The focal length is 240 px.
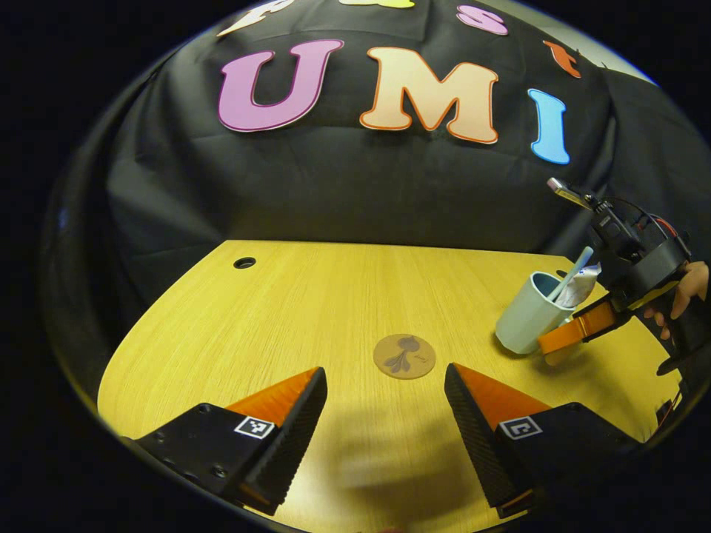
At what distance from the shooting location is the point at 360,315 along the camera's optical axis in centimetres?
34.6

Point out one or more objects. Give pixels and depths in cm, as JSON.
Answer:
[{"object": "cup", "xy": [529, 320], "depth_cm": 20.8}, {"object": "toothpaste tube", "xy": [580, 287], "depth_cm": 16.3}, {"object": "yellow wooden bench", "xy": [301, 318], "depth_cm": 33.7}]

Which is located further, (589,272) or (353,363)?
(353,363)

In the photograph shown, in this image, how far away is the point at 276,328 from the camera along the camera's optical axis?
31.4 cm

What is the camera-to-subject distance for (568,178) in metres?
0.454

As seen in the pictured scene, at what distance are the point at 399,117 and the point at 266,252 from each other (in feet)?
1.509

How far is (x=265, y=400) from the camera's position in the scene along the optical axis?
95mm

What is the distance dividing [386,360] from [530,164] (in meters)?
0.647

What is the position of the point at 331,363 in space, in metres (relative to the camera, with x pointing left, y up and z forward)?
(0.032, -0.132, 0.265)

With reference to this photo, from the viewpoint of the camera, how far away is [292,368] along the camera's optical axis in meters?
0.253

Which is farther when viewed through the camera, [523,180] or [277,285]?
[523,180]

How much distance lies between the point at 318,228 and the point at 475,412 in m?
0.547

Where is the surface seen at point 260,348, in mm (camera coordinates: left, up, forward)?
(128, -119, 276)

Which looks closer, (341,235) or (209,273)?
(209,273)

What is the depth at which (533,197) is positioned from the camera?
0.501 m

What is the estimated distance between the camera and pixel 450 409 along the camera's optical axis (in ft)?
0.633

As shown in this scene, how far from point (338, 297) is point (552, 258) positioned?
0.692 m

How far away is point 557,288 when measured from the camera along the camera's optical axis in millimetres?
193
